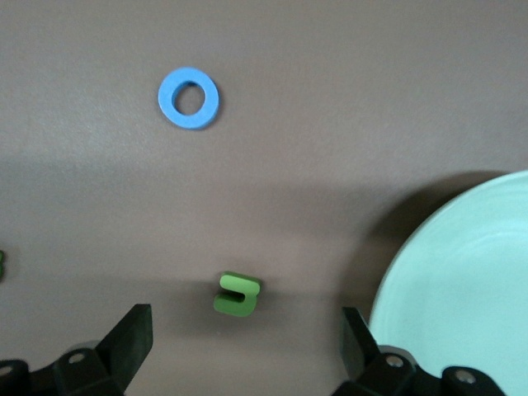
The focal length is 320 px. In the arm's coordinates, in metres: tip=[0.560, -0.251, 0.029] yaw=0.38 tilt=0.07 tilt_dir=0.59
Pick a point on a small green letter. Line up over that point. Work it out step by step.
Small green letter: at (239, 303)
Spot straight below the gripper: (246, 303)
Gap right in the picture ≈ -0.004 m
Gap up in the picture ≈ -0.001 m
Picture right, in the arm's axes = (cos(yaw), sin(yaw)) = (cos(0.38), sin(0.38)) = (0.929, 0.371)
Picture up, in the arm's axes = (-sin(yaw), cos(yaw)) = (-0.371, 0.929)
Move = gap right × picture right + gap up × picture up = -0.004 × (0.929, 0.371) + (-0.001) × (-0.371, 0.929) = (-0.003, -0.002) m
Target = tip + move = (0.560, -0.251) + (-0.003, -0.002) = (0.557, -0.253) m
Length of the move = √((-0.003)² + (-0.002)²) = 0.004 m
Lined up before moving (within 0.02 m)? 0.004 < 0.02, so yes
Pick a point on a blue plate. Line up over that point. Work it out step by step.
Blue plate: at (451, 303)
Spot straight below the gripper: (246, 303)
Gap right in the picture ≈ 0.128 m
Gap up in the picture ≈ -0.006 m
Picture right, in the arm's axes = (cos(yaw), sin(yaw)) = (cos(0.38), sin(0.38)) = (0.929, 0.371)
Picture up, in the arm's axes = (-sin(yaw), cos(yaw)) = (-0.371, 0.929)
Move = gap right × picture right + gap up × picture up = 0.128 × (0.929, 0.371) + (-0.006) × (-0.371, 0.929) = (0.121, 0.042) m
Target = tip + move = (0.560, -0.251) + (0.121, 0.042) = (0.681, -0.209) m
Length of the move = √(0.121² + 0.042²) = 0.128 m
Lined up before moving (within 0.02 m)? 0.128 ≥ 0.02, so no
